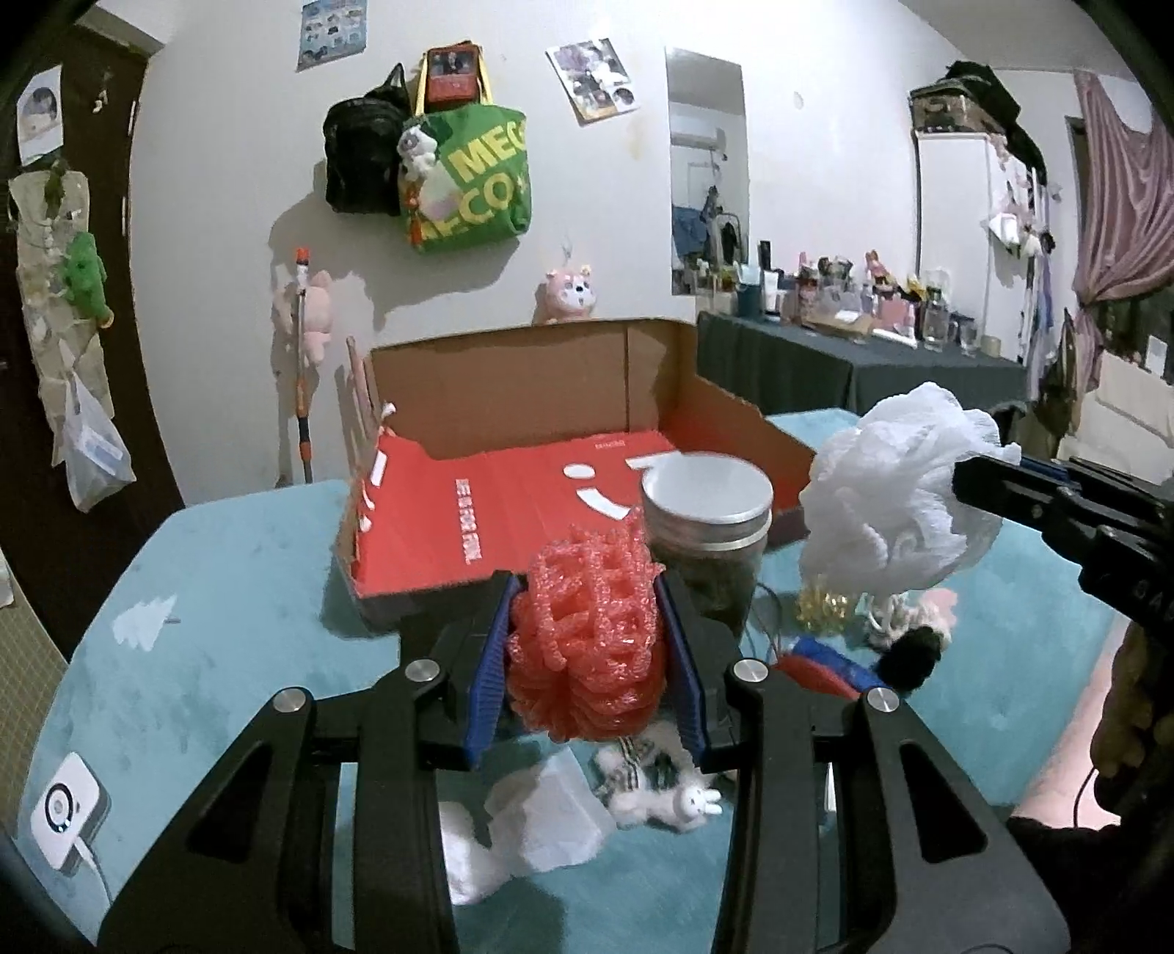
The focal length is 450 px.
Q: Checking: how far is the cardboard box seen at (x=503, y=405) from the blue cloth seen at (x=266, y=617)?
[A] 665mm [B] 326mm [C] 160mm
A: [B] 326mm
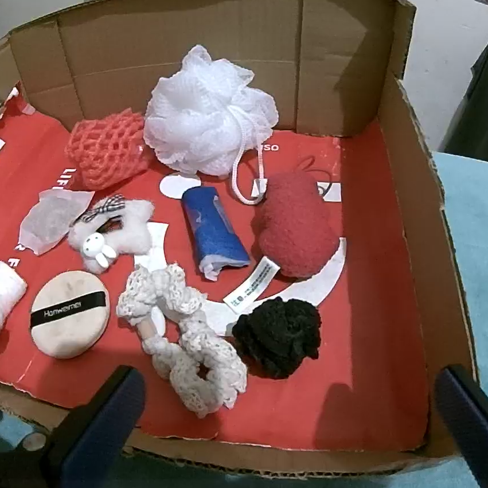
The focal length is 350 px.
Q: Checking: how far is the red knit ball seen at (x=299, y=238) from the black scrunchie seen at (x=276, y=334)?
[A] 63mm [B] 226mm [C] 428mm [D] 119mm
A: [A] 63mm
